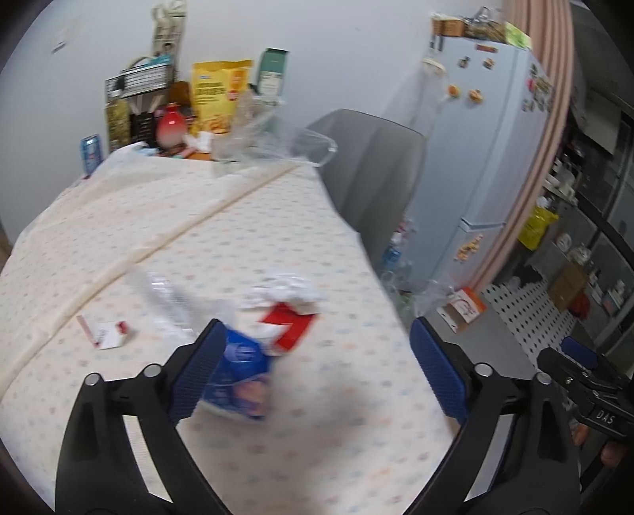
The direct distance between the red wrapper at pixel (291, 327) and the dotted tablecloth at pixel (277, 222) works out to 200 mm.
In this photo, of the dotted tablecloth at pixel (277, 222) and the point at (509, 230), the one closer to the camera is the dotted tablecloth at pixel (277, 222).
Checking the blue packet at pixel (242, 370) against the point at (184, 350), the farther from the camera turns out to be the blue packet at pixel (242, 370).
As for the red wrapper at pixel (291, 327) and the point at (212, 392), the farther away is the red wrapper at pixel (291, 327).
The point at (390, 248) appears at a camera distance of 1125 mm.
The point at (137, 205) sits 333 mm from the camera.
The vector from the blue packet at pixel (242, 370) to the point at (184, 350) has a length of 115 mm.
